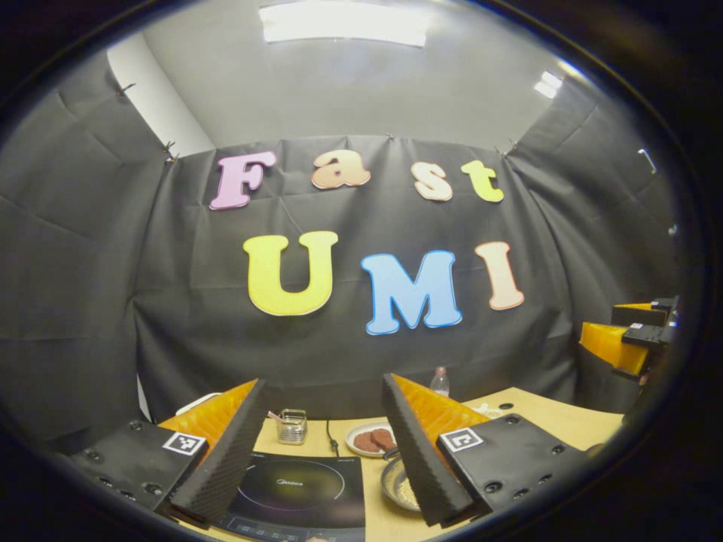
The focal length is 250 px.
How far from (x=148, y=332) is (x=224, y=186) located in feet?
2.676

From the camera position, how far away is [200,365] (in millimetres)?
679

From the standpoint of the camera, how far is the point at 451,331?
840 mm

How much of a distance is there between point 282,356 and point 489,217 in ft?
3.624

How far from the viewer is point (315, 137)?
1086mm

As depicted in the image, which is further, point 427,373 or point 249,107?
point 249,107

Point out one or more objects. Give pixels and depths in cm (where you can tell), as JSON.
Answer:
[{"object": "plate", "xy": [351, 439], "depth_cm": 55.7}, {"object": "induction cooktop", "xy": [299, 489]}]

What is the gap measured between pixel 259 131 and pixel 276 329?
237.5 centimetres

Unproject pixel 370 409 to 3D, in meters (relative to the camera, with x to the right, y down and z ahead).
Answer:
(0.059, 0.573, 0.753)

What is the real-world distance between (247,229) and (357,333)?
0.612 metres

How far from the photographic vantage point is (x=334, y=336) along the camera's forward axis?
2.600 feet

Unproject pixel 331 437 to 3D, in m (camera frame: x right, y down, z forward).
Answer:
(-0.064, 0.598, 0.586)

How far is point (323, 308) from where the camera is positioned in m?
0.807

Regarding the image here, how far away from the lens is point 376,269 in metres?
0.865

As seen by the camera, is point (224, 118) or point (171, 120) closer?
point (171, 120)

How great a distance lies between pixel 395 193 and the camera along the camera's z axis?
38.72 inches

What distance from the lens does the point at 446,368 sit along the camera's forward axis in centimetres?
80.0
